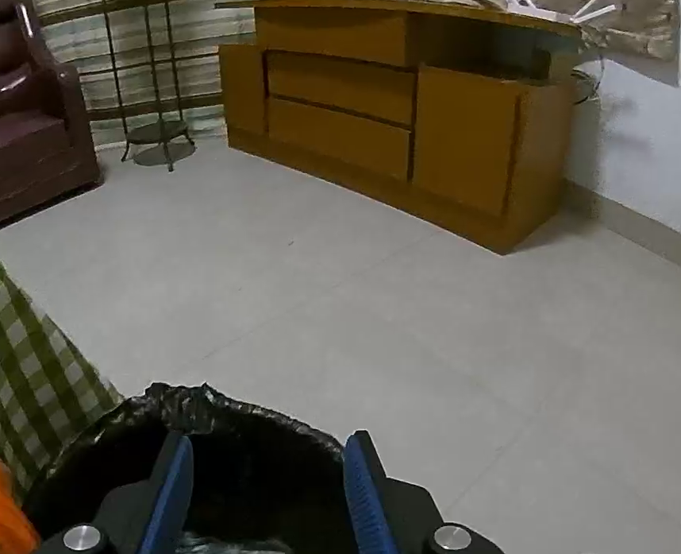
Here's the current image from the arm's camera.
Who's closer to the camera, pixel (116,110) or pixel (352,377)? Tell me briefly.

pixel (352,377)

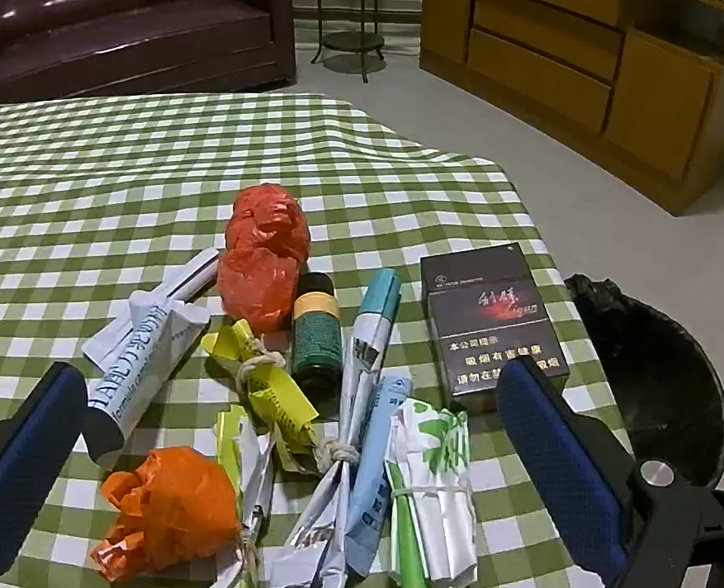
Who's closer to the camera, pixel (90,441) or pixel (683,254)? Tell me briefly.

pixel (90,441)

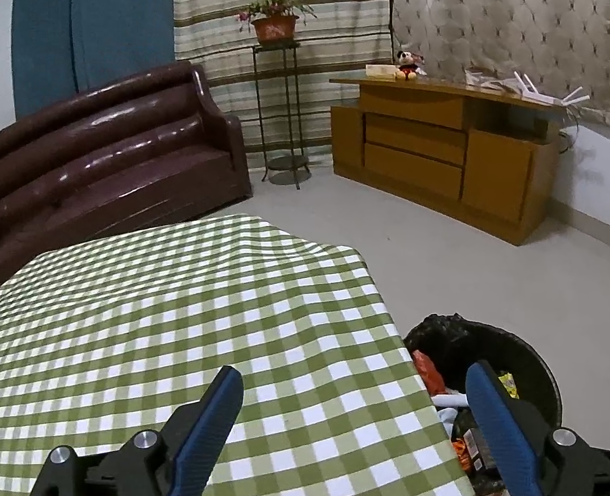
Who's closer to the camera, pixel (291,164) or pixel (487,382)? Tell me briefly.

pixel (487,382)

